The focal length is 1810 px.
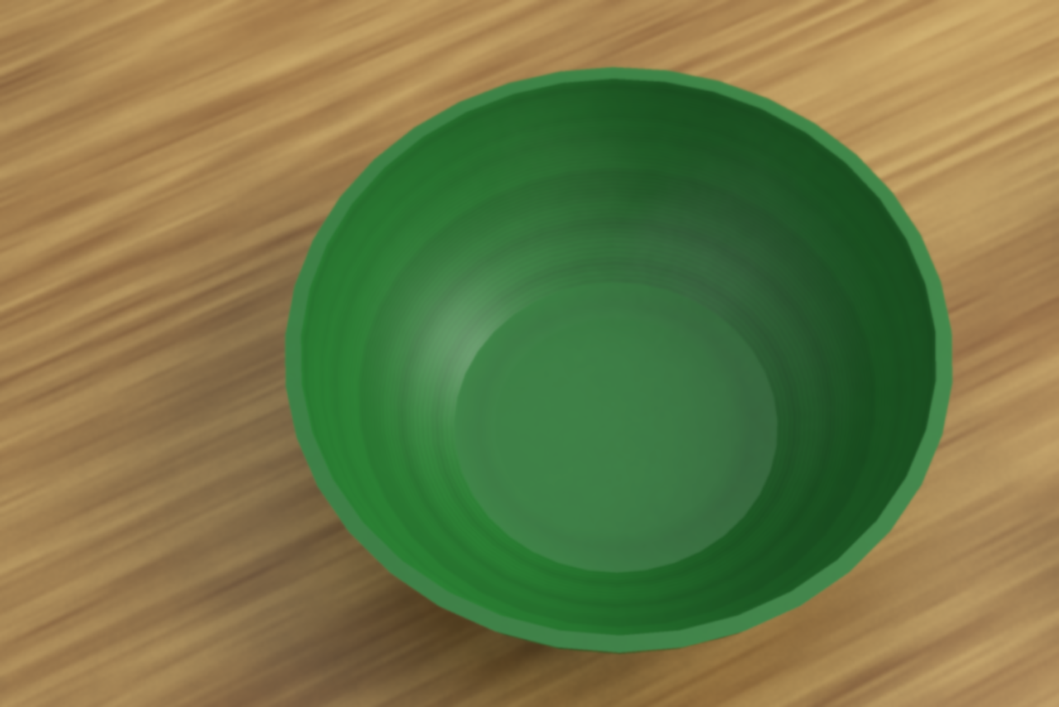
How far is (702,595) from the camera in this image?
340 mm

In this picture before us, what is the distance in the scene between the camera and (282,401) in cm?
38.0

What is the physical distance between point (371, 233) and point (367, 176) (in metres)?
0.012

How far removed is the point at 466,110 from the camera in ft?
1.192

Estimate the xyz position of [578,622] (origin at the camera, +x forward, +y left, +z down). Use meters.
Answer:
(0.332, -0.009, 0.049)

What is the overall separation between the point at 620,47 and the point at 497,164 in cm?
6.4

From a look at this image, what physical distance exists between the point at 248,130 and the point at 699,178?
10.7 centimetres

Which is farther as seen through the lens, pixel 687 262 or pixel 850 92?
pixel 850 92

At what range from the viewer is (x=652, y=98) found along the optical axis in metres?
0.368

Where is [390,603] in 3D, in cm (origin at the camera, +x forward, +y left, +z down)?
(35.7, 2.7, 4.9)

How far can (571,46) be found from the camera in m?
0.422

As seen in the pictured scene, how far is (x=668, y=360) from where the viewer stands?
0.376m

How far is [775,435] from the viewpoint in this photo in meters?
0.367

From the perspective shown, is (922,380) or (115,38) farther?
(115,38)

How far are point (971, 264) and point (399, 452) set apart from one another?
5.16 inches

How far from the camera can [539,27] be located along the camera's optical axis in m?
0.425

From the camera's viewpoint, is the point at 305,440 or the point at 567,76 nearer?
the point at 305,440
